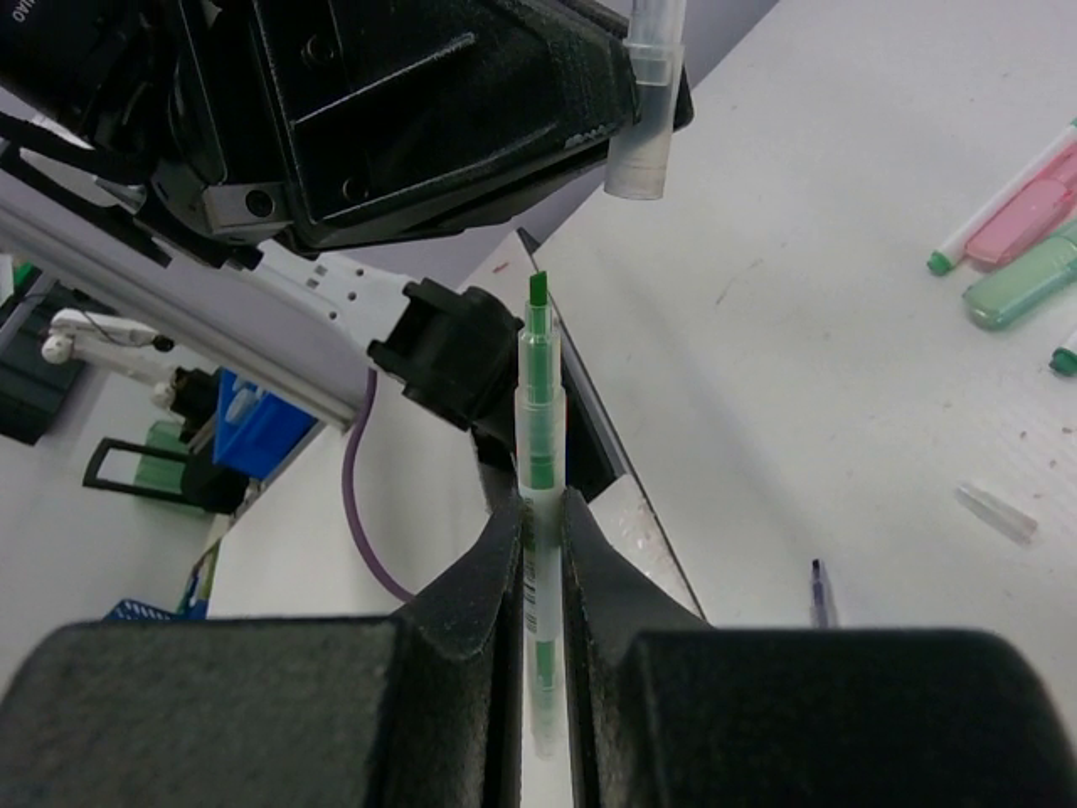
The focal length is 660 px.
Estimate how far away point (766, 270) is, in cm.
45.2
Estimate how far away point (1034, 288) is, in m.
0.31
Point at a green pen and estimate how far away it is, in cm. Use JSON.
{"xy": [535, 379], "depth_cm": 13.3}
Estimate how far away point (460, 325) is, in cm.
43.1
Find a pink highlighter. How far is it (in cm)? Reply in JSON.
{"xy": [1035, 209], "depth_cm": 32.6}
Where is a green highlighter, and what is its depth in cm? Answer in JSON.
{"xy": [1027, 278], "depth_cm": 31.2}
